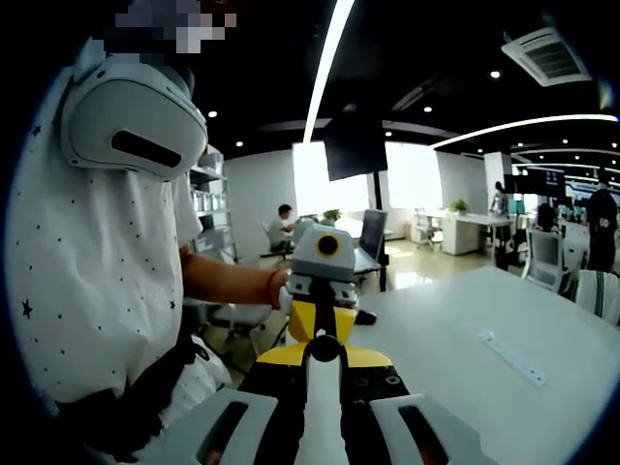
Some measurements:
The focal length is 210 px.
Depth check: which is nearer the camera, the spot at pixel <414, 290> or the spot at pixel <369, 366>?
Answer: The spot at pixel <369, 366>
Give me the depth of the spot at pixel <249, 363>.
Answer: 1.33 meters
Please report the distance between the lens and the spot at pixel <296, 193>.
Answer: 4.32 meters
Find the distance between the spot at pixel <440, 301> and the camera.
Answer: 0.70 meters
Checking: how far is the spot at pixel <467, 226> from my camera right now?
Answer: 3.20 meters
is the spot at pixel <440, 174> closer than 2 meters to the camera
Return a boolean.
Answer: False
